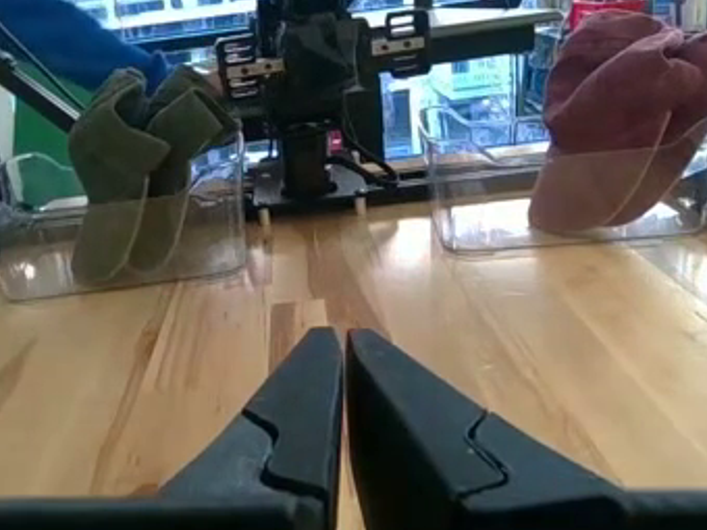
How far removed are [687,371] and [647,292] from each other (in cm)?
10.9

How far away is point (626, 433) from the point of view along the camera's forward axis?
38.4 cm

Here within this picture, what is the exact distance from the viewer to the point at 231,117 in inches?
22.35

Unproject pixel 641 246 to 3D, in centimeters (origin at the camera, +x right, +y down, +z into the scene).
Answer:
(24.7, -1.7, 60.9)

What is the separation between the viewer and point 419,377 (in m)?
0.09

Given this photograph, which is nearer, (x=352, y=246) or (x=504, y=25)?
(x=352, y=246)

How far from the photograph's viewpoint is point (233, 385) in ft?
1.49

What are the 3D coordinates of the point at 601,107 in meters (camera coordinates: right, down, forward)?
(0.208, -0.134, 0.586)

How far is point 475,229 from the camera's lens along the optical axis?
0.64 meters

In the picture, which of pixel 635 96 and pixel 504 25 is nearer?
pixel 635 96

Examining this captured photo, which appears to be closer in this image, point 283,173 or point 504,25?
point 283,173

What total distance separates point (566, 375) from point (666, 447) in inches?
3.11

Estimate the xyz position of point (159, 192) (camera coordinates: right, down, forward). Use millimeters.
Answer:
(-172, -64, 581)

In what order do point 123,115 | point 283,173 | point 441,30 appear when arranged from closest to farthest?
point 123,115 < point 283,173 < point 441,30

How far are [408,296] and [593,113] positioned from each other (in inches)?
8.84

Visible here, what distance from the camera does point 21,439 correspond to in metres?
0.41

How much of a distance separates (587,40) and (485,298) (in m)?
0.27

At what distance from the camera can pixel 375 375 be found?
0.09 meters

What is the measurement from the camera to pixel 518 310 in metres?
0.52

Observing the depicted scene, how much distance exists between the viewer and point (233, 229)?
0.62 meters

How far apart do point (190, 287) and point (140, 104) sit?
169 millimetres

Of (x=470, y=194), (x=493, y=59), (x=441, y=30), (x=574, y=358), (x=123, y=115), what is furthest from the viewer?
(x=493, y=59)

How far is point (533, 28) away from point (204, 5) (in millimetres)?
2753
